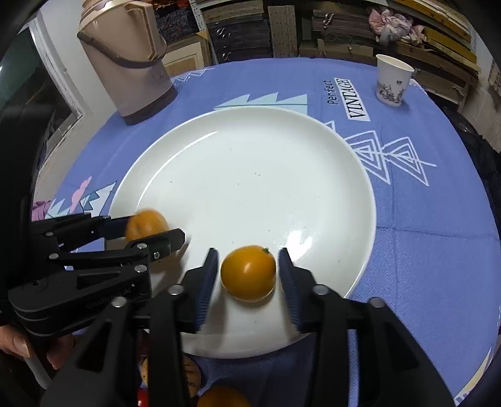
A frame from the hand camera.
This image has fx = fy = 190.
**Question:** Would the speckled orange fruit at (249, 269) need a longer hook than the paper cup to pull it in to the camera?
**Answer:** No

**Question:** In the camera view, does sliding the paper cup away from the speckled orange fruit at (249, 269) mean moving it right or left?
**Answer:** Right

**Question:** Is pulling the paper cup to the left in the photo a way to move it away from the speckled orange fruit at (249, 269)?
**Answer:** No

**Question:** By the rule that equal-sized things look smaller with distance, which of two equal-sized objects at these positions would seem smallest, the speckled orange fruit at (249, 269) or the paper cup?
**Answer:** The paper cup

